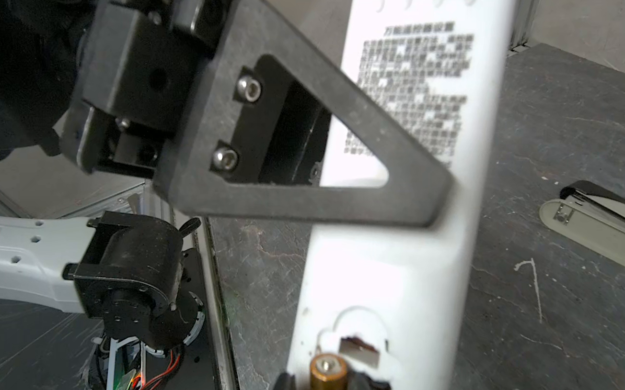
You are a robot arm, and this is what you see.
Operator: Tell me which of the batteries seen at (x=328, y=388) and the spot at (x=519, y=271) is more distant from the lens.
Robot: spot at (x=519, y=271)
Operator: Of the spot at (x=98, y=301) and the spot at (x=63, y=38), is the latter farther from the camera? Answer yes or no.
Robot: No.
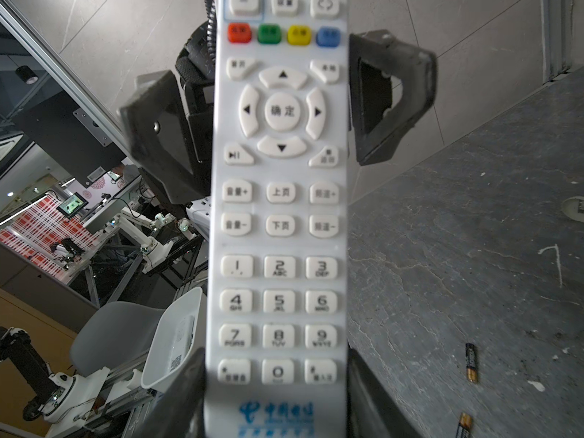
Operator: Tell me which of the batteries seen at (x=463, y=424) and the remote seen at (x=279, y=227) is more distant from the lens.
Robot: batteries
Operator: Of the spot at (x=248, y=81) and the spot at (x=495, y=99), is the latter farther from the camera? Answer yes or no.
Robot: Yes.
